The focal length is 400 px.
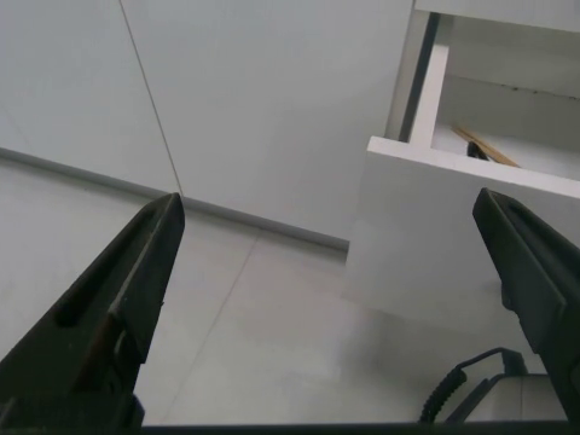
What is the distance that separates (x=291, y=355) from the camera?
0.74 meters

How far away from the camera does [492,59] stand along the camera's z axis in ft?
2.05

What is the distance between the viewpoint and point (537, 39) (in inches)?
22.81

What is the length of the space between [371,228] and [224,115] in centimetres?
39.2

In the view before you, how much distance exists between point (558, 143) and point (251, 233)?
0.61m

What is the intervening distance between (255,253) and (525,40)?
0.62m

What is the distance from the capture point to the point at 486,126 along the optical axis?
0.58m

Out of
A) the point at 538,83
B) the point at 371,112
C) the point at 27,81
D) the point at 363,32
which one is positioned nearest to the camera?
the point at 363,32

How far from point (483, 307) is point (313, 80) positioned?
1.181 ft

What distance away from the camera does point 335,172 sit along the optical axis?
65.5 cm

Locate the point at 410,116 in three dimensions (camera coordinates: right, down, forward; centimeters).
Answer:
(16.6, -14.0, 54.6)

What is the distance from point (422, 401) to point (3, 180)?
109.2 centimetres

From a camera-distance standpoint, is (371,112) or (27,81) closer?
(371,112)

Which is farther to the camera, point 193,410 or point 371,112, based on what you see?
point 193,410

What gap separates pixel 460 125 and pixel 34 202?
95.7 cm

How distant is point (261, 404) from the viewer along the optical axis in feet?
2.26

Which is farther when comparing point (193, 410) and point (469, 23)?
point (193, 410)

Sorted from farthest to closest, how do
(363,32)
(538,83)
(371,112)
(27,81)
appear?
1. (27,81)
2. (538,83)
3. (371,112)
4. (363,32)

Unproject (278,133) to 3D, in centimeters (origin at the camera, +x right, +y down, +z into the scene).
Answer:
(-1.9, -13.5, 63.6)

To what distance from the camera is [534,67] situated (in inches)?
24.08

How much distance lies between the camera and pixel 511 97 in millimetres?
628

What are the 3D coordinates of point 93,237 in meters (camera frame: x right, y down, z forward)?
(-0.442, 0.044, 0.906)

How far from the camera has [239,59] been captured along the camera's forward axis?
563 mm
